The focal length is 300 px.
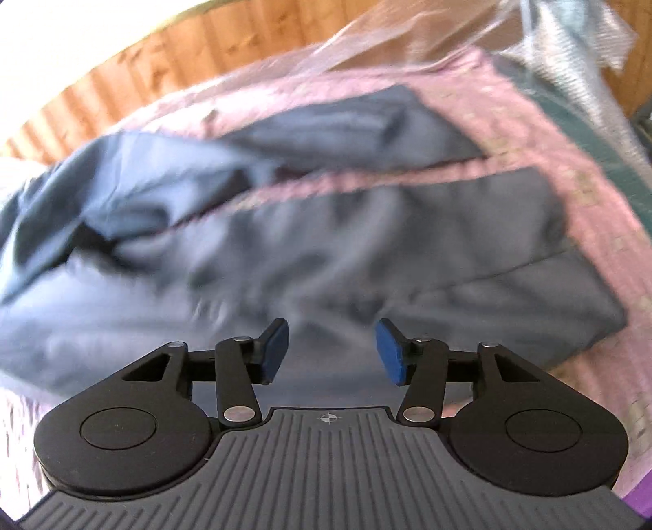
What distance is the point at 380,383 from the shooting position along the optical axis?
201 millimetres

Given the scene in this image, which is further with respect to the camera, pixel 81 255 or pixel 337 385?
pixel 81 255

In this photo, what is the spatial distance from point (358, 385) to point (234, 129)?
1.378ft

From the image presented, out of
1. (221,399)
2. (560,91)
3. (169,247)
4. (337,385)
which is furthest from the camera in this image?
(560,91)

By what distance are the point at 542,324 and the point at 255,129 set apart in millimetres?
430

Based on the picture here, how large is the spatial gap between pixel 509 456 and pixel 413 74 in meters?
0.61

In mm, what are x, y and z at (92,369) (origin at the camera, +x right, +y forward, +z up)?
(-235, 223, -114)

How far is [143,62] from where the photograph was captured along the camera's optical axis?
1.512 feet

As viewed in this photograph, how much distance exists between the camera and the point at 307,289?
25.5 cm

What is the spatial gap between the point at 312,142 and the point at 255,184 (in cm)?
9.5

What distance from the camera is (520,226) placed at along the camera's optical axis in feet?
0.87

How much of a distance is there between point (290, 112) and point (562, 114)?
1.581 ft

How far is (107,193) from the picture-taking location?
0.35m

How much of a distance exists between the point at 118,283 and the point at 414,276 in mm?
309

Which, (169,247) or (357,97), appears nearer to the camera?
(169,247)

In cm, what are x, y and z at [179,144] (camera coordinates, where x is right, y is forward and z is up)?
(-19.2, 34.5, 14.1)

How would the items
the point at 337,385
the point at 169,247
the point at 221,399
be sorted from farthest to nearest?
the point at 169,247, the point at 337,385, the point at 221,399

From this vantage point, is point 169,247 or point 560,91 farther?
point 560,91

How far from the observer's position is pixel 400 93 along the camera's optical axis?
17.77 inches

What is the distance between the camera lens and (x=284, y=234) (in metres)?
0.29

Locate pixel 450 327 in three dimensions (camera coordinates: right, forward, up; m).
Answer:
(0.093, 0.218, -0.055)

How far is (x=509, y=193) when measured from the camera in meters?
0.29

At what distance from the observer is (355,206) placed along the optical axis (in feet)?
0.99
